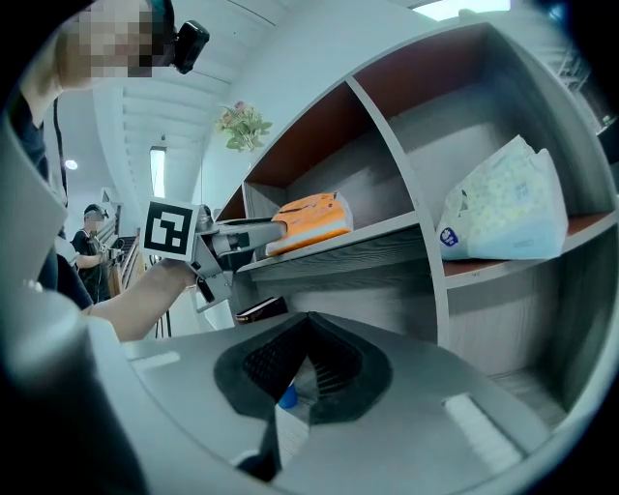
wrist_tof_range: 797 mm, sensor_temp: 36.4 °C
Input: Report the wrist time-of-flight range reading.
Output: 797 mm
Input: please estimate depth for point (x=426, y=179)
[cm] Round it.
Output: about 19 cm
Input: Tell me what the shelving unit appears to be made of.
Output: Wood or wood-look board
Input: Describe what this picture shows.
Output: A fisheye view past a gripper's jaws shows a person using another gripper with a square black-and-white marker at a shelf holding an orange pack and a pale plastic pack, with another person in the background.
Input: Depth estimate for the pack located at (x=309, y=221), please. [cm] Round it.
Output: about 22 cm
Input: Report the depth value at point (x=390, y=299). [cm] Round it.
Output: about 25 cm
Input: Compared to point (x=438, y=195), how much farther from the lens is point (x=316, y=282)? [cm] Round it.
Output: about 17 cm
